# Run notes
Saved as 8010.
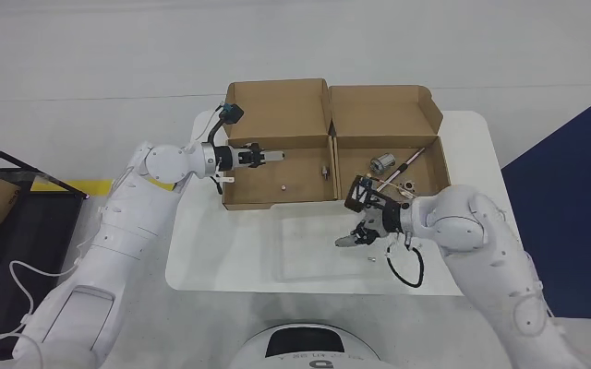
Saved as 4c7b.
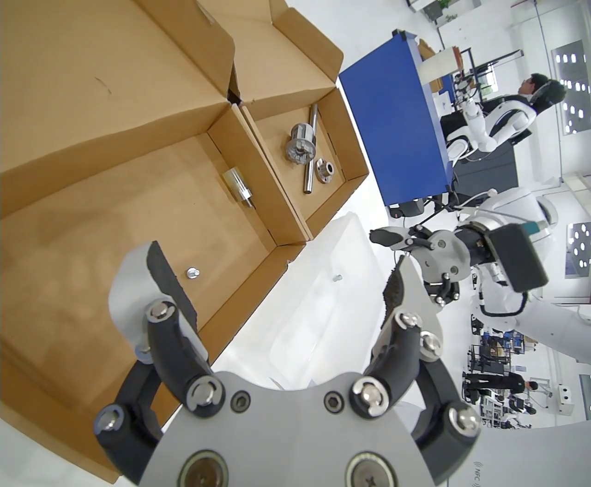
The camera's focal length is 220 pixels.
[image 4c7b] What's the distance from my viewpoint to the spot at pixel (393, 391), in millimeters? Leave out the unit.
64
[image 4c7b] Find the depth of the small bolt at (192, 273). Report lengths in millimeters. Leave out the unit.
260
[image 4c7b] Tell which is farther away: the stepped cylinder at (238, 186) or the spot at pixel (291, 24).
spot at pixel (291, 24)
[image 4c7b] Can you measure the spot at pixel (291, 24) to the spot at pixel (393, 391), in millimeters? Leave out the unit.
652
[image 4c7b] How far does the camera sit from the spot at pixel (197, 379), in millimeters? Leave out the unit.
62
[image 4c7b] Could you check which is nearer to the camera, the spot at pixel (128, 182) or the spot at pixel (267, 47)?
spot at pixel (128, 182)
